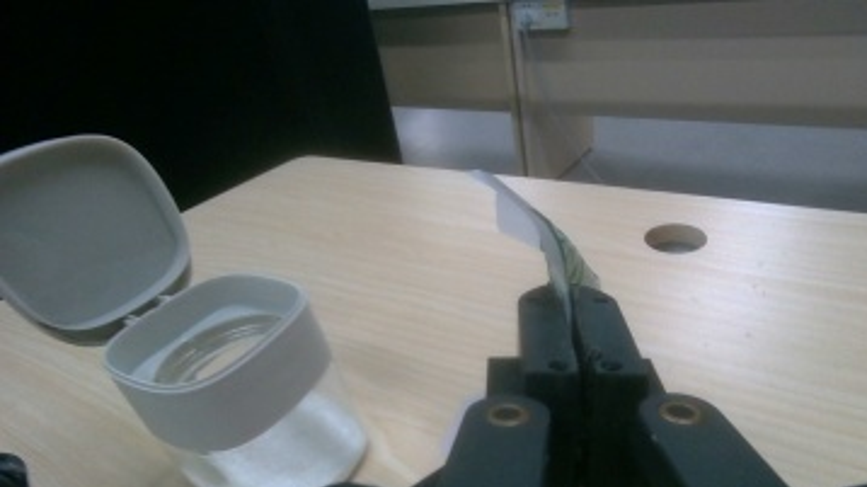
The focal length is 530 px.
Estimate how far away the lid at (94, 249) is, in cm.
22.6
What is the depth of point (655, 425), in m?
0.067
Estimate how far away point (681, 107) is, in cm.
161.1
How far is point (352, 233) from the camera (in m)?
0.512
